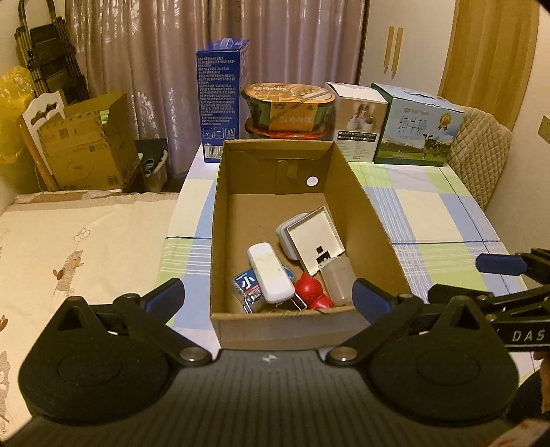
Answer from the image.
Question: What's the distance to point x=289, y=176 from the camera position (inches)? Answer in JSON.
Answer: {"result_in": 20.1}

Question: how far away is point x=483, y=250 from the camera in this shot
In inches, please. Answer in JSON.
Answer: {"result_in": 17.5}

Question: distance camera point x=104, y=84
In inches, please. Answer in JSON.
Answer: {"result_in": 51.0}

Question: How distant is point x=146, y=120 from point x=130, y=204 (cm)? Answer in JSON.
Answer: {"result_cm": 92.9}

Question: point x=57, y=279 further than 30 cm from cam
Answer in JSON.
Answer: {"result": true}

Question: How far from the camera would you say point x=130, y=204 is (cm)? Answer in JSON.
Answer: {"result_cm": 89.5}

